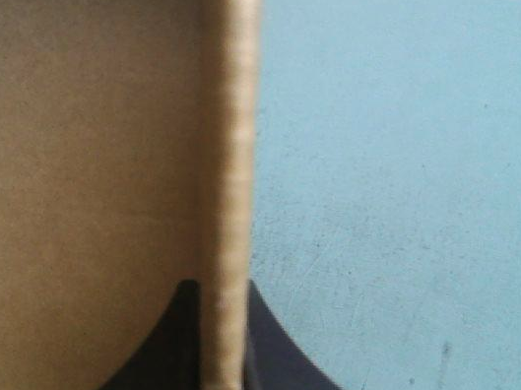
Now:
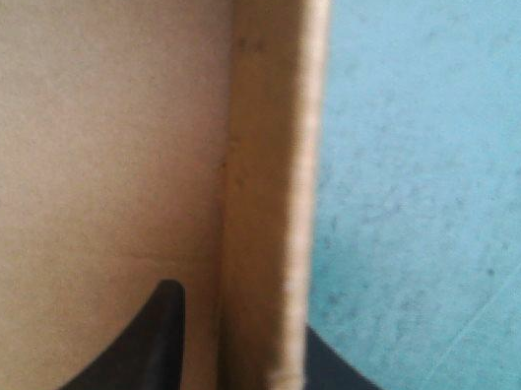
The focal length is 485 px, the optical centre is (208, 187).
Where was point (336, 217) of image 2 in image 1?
[257, 220]
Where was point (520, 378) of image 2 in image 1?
[336, 289]
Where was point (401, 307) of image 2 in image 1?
[284, 257]
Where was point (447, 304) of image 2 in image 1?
[303, 256]
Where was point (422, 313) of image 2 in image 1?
[293, 260]
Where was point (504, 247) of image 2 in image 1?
[323, 233]
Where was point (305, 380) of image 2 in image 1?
on the gripper
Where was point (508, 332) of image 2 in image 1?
[329, 268]
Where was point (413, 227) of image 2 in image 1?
[287, 224]
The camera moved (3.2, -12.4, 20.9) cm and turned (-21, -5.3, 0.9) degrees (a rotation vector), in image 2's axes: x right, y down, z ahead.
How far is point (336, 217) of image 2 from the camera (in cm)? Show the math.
Match in image 1: (257, 220)
Lens distortion: small
Corrected for the turn = (257, 220) rotated by (21, 5.3, -0.9) degrees = (306, 36)
Disparity in y = 36 − 217 = -181 px
Pixels from centre = 36 − 187 = -151 px
Depth = (focal length × move down − pixels from centre × move ahead) / disparity = (485 × (-12.4) − (-151) × 20.9) / (-181) = (-6014 − (-3155.9)) / (-181) = -2858.1 / (-181) = 15.8 cm
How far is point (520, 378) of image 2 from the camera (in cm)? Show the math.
Match in image 1: (336, 289)
Lens distortion: small
Corrected for the turn = (336, 289) rotated by (21, 5.3, -0.9) degrees = (385, 107)
Disparity in y = 107 − 378 = -271 px
Pixels from centre = 107 − 187 = -80 px
Depth = (focal length × move down − pixels from centre × move ahead) / disparity = (485 × (-12.4) − (-80) × 20.9) / (-271) = (-6014 − (-1672)) / (-271) = -4342 / (-271) = 16.0 cm
